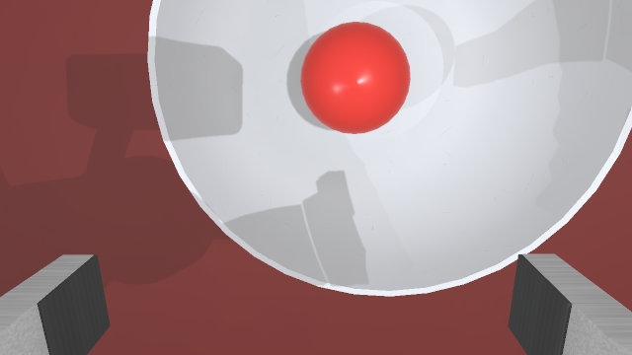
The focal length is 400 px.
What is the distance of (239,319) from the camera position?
11.91 inches

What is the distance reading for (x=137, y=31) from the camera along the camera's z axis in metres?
0.245

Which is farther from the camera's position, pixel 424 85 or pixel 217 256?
pixel 217 256

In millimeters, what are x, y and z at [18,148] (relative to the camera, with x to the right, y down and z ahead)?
(-205, -20, 277)

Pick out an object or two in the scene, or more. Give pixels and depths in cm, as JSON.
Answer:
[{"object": "bowl", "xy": [417, 180], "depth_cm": 23.8}, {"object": "ball", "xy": [355, 77], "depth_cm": 18.3}]

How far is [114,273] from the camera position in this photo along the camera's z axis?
30.1cm

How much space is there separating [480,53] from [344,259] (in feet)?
0.442

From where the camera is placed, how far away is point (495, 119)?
0.722 ft

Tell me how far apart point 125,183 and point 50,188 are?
0.186 feet

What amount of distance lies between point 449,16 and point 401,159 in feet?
0.276

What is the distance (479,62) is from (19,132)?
29.8 centimetres

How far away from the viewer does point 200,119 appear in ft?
0.654

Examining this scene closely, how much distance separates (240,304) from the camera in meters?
0.298

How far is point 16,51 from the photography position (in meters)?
0.256

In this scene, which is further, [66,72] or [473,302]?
[473,302]

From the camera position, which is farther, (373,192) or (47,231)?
(47,231)

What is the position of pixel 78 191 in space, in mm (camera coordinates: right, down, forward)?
(-167, 10, 282)

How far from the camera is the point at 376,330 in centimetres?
29.5
